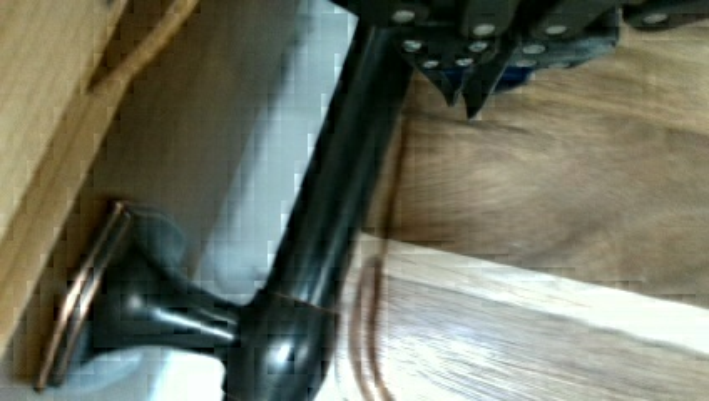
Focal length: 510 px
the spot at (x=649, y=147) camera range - 22.1 centimeters
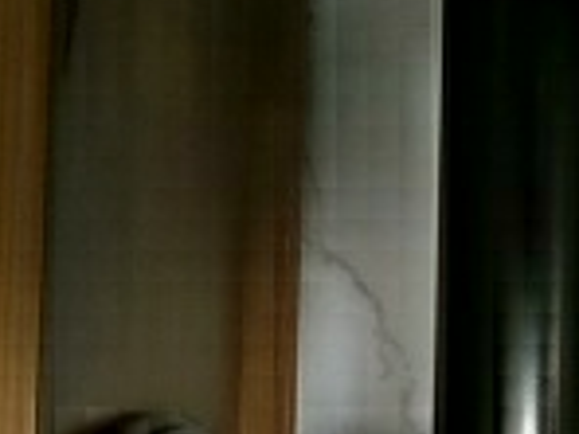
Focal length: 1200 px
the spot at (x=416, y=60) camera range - 23.2 centimeters
